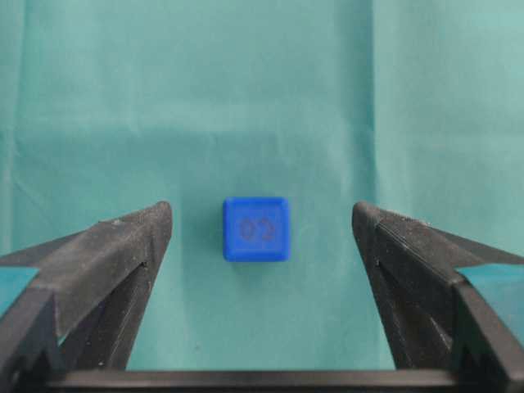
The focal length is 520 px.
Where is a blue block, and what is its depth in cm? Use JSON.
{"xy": [256, 228], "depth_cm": 30.9}
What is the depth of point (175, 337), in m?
0.34
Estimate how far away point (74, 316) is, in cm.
9.7
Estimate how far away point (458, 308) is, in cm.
9.7
